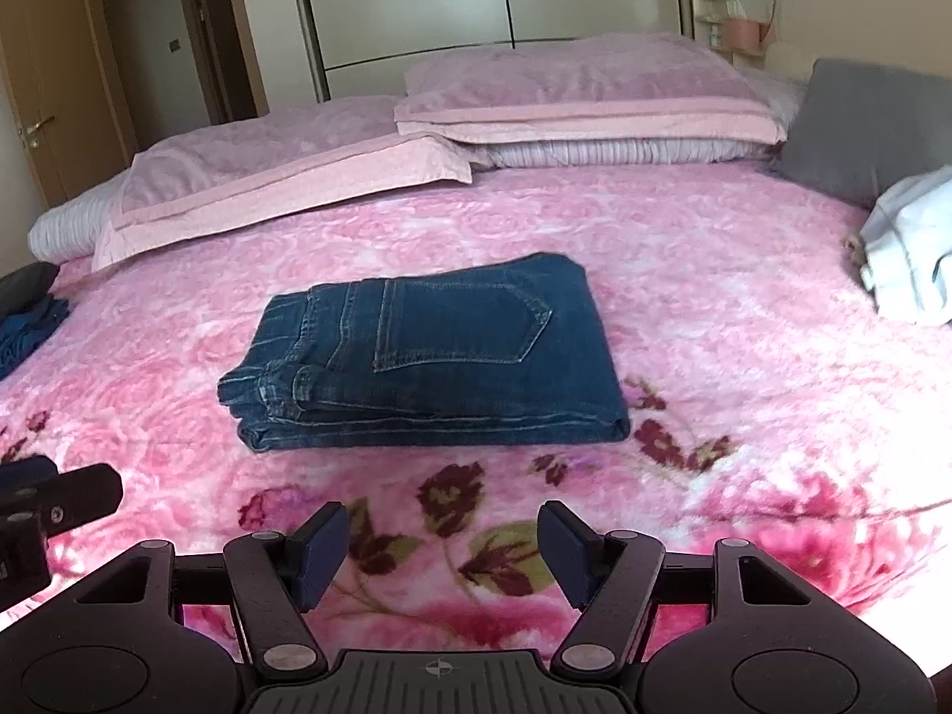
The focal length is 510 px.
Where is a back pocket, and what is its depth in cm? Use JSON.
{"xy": [430, 319], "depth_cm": 42.4}
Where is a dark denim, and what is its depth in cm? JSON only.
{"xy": [490, 352], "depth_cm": 39.7}
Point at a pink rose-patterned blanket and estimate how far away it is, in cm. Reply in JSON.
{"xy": [800, 423], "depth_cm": 31.9}
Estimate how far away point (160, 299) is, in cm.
66.3
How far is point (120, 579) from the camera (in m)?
0.07
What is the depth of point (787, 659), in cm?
4.9
